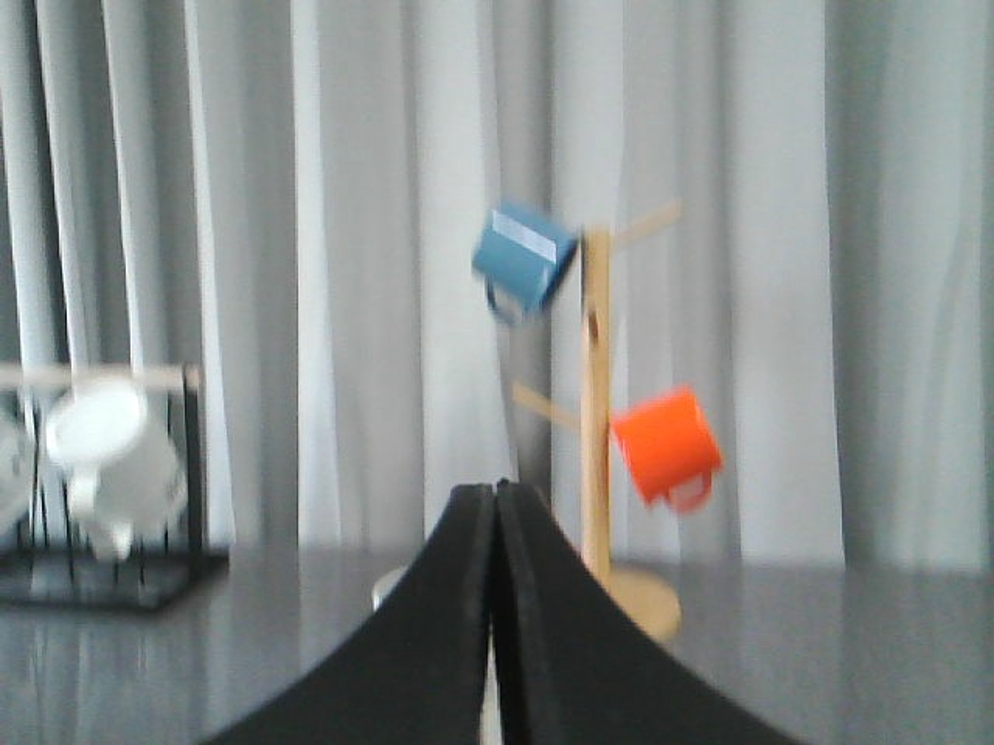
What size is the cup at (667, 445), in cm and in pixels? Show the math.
Physical size: about 9.8 cm
Opposite edges: (647, 400), (695, 508)
Apparent size = sqrt((695 - 647)^2 + (508 - 400)^2) = 118 px
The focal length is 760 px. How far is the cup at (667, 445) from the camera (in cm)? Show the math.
Distance from the camera = focal length * physical size / apparent size = 760 * 9.8 / 118 = 63.1 cm
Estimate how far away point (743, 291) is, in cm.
73.6
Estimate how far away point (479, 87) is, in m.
0.754
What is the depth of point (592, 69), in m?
0.738
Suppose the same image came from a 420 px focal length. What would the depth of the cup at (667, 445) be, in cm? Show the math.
Distance from the camera = focal length * physical size / apparent size = 420 * 9.8 / 118 = 34.9 cm
